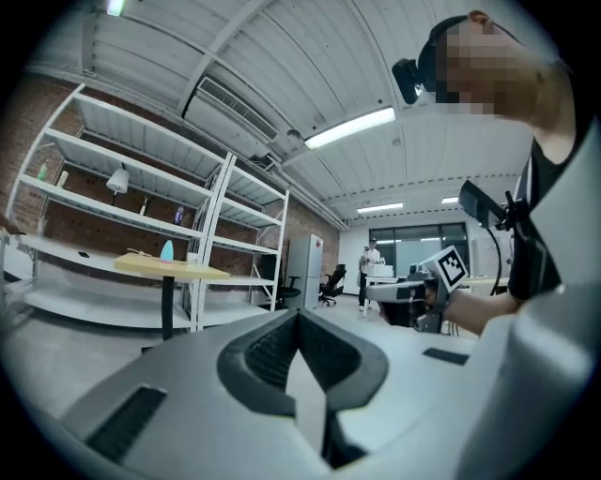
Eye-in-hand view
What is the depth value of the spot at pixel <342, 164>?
approx. 2.52 m

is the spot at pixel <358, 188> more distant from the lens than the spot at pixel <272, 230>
yes

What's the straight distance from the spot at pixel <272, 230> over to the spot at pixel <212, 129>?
approx. 1.96 m

